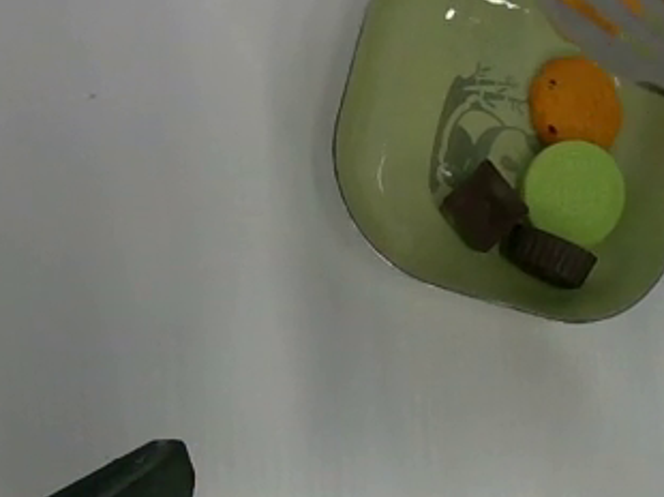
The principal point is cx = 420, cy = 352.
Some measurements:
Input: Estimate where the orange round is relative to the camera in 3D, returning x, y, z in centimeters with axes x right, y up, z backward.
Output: (6.2, 10.3, -34.1)
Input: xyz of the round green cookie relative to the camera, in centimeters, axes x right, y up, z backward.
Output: (6.1, 6.9, -33.5)
